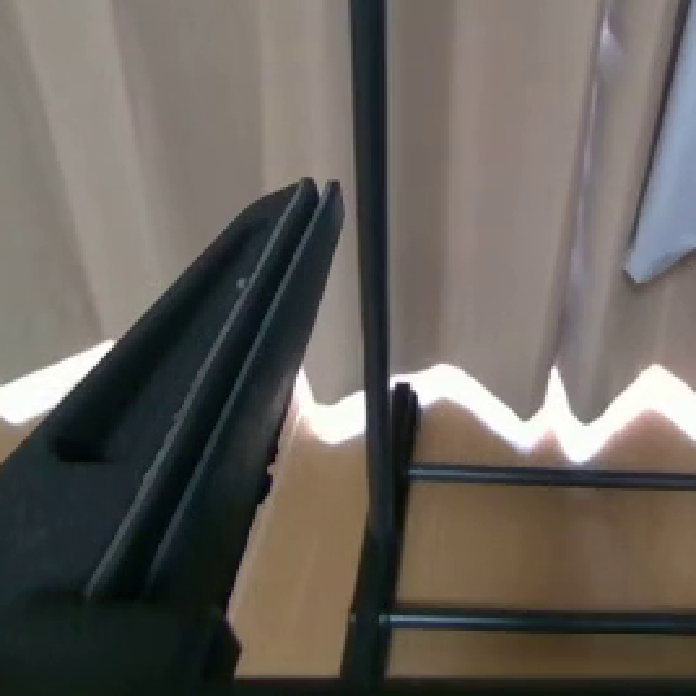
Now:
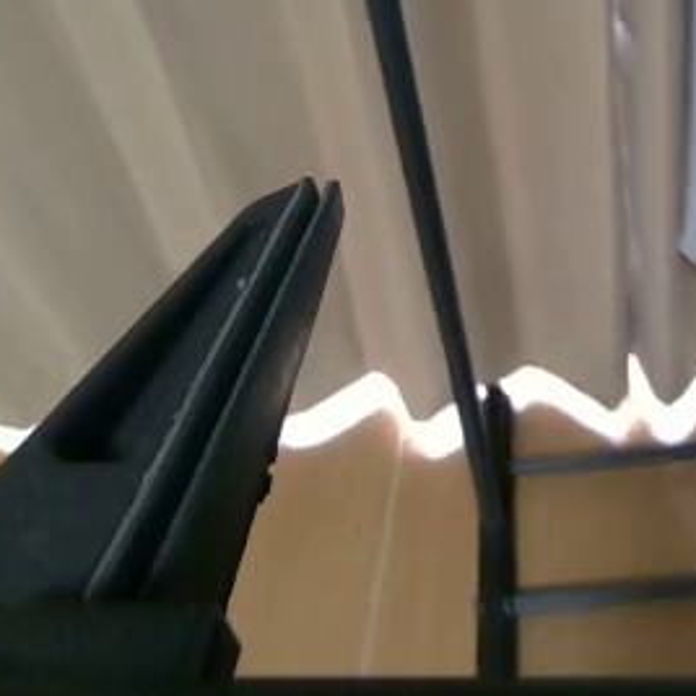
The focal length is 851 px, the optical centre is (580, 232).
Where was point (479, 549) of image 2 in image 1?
[362, 550]
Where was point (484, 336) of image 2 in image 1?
[406, 326]
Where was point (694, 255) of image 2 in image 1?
[638, 274]
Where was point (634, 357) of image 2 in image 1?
[557, 368]
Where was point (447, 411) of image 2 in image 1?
[354, 398]
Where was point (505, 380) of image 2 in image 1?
[417, 375]
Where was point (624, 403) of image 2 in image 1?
[538, 414]
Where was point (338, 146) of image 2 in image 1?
[282, 102]
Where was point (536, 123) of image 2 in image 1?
[498, 115]
